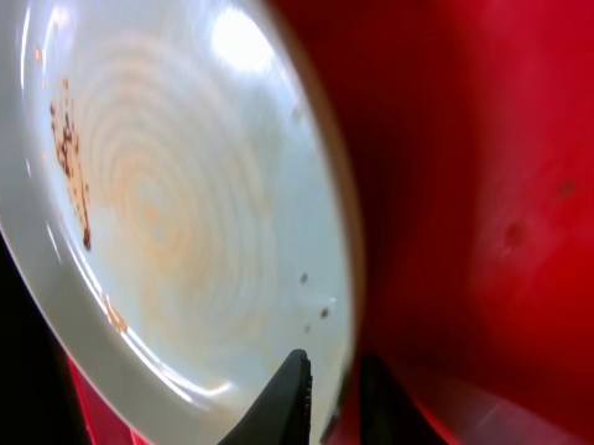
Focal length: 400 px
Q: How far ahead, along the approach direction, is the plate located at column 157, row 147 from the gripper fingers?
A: 2 inches
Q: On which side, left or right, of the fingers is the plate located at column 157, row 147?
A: Left
